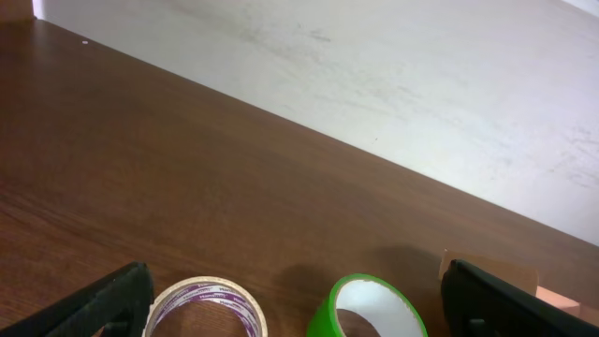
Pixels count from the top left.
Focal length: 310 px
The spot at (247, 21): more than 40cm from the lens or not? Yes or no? yes
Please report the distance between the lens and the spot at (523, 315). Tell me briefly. The distance between the lens and the spot at (523, 315) is 6.2cm.
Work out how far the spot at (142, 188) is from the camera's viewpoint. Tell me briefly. The spot at (142, 188) appears at a camera distance of 33.2cm.
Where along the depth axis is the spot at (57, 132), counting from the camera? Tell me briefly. Measured from the camera, the spot at (57, 132) is 35.3cm away.
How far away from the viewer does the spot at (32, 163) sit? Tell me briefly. Looking through the camera, the spot at (32, 163) is about 30.6cm away.
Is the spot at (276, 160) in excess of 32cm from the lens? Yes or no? yes
